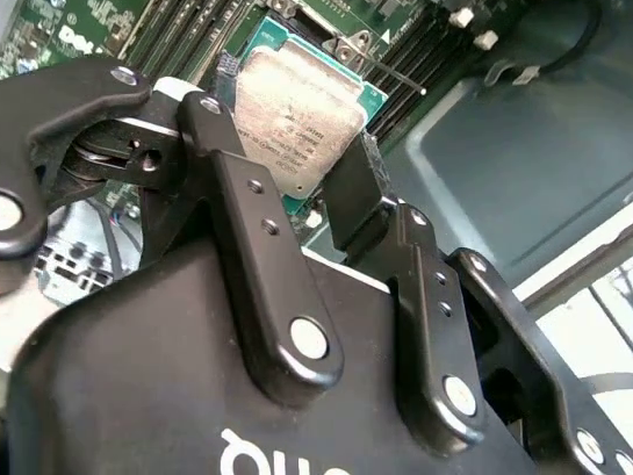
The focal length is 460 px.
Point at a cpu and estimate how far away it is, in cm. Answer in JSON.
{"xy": [299, 131], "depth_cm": 15.0}
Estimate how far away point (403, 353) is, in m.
0.08
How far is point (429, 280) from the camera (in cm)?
9.7
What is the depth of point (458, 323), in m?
0.09
